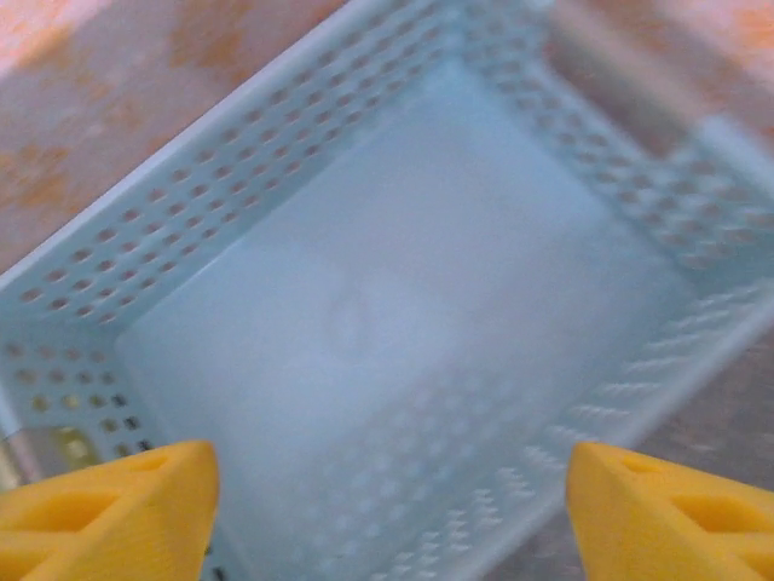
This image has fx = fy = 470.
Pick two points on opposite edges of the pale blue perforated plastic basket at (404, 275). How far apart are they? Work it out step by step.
Physical size ~ 21.2 cm
Edge pixels: (228, 98), (557, 508)
Size in the image = sqrt((557 - 228)**2 + (508 - 98)**2) = 526 px
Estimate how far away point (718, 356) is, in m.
0.15
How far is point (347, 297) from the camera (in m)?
0.27
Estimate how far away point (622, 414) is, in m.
0.16
